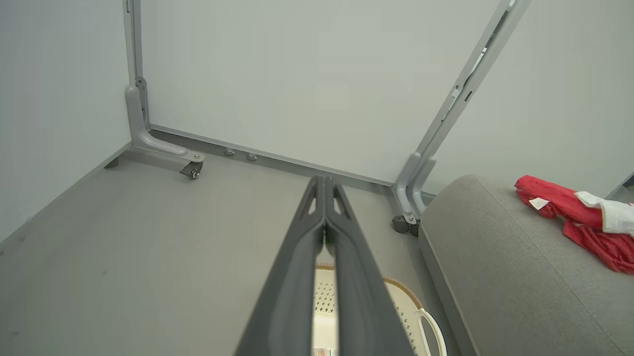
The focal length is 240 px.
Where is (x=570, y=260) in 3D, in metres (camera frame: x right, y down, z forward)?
(0.455, 0.163, 0.412)

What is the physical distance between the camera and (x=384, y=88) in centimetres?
77.7

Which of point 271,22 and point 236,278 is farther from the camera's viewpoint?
point 271,22

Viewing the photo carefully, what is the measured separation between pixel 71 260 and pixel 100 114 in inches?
13.24

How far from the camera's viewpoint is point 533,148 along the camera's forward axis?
2.961 feet

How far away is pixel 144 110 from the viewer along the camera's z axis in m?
0.78

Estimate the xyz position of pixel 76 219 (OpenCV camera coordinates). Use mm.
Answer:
(-589, 121, 563)

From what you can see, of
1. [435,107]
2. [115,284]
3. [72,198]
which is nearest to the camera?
[115,284]

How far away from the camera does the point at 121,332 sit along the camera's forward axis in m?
0.42

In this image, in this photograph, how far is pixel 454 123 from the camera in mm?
847

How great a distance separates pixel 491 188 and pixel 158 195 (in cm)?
90.3

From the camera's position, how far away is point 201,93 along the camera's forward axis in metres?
0.77

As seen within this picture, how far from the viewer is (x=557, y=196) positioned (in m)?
0.49

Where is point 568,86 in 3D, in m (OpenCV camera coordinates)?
(0.840, -0.283, 0.772)

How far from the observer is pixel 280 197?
84.2 cm

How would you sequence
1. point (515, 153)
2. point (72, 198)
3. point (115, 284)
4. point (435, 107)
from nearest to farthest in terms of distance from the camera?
1. point (115, 284)
2. point (72, 198)
3. point (435, 107)
4. point (515, 153)

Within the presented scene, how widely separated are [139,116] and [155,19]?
277mm

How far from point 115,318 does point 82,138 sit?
395mm

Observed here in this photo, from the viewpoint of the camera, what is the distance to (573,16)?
2.163 feet

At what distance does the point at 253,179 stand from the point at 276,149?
138 mm

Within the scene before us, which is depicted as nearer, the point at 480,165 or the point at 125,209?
the point at 125,209

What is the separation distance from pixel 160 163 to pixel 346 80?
65.5 centimetres

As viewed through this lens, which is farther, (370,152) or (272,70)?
(370,152)
